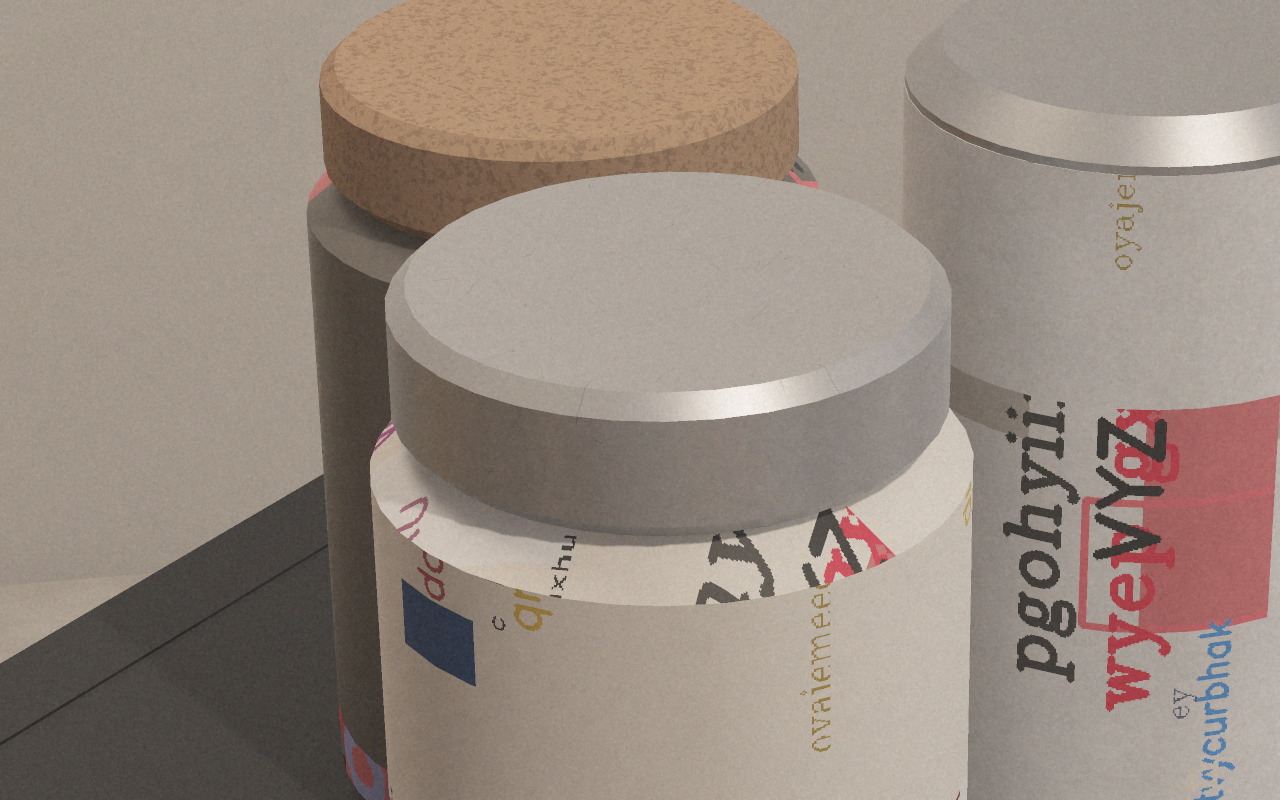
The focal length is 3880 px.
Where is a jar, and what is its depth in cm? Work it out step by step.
Pixel: (673, 501)
Edges: (371, 486), (972, 486)
Size in pixels = 972 − 371 = 601 px
True size ≈ 5.9 cm
Distance from the camera = focal length × true size / size in pixels = 3880 × 5.9 / 601 = 38.1 cm
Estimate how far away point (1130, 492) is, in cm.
41.9
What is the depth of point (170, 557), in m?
2.949
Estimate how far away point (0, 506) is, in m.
2.910
